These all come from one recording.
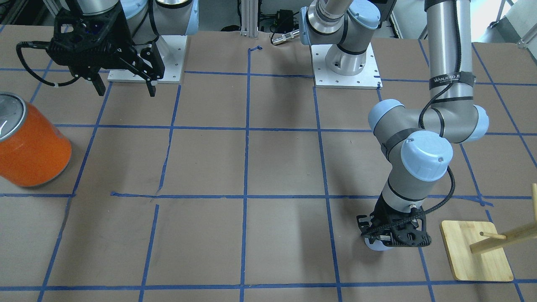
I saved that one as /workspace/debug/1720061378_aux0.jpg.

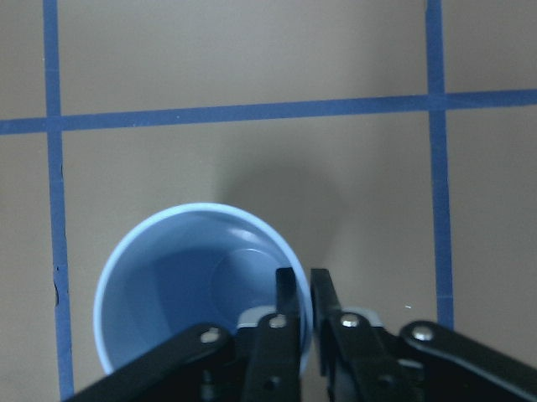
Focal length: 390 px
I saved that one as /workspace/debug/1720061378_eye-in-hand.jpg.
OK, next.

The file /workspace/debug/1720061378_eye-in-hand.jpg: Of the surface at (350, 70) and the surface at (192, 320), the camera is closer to the surface at (192, 320).
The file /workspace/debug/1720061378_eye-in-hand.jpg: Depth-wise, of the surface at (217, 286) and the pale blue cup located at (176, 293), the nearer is the pale blue cup located at (176, 293).
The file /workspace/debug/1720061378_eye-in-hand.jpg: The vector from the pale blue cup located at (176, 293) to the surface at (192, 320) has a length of 0.8 inches.
